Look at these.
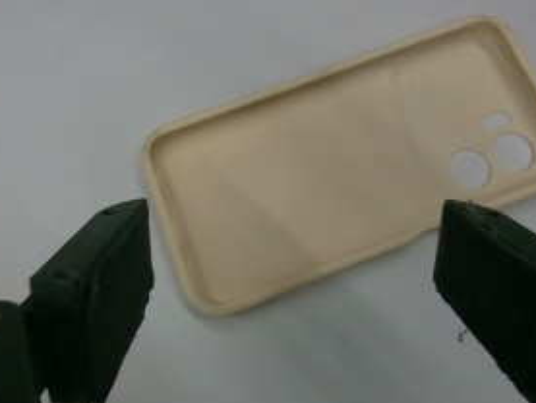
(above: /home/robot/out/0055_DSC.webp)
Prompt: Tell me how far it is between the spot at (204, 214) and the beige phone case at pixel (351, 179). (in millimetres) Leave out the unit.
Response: 63

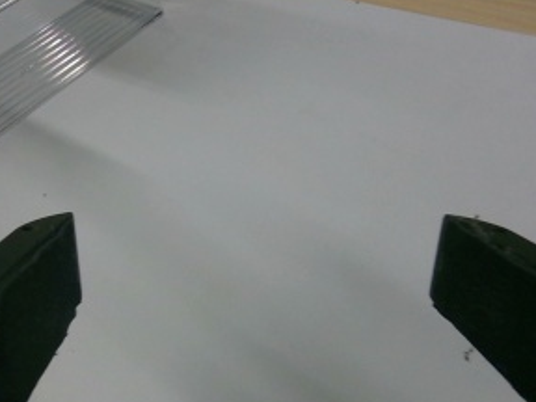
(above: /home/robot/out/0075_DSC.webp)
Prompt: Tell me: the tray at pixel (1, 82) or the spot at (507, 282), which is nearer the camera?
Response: spot at (507, 282)

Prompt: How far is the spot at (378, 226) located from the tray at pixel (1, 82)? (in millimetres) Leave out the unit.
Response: 312

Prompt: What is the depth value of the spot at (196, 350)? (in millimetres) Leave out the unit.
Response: 180

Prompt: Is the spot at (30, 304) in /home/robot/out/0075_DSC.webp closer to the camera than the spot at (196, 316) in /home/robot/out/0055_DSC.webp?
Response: Yes.

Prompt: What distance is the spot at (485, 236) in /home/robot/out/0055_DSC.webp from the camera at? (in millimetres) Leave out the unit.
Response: 83

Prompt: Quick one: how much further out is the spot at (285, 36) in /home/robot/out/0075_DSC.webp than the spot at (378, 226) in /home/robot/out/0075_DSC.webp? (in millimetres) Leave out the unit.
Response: 106

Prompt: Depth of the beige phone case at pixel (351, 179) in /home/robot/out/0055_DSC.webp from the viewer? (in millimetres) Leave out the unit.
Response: 178

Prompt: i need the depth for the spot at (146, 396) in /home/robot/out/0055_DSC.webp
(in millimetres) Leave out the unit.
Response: 160

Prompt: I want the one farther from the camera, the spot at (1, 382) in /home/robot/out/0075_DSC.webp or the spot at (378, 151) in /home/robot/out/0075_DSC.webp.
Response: spot at (378, 151) in /home/robot/out/0075_DSC.webp

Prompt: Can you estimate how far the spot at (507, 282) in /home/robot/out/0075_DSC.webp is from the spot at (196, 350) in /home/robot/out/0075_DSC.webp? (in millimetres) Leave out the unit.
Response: 136

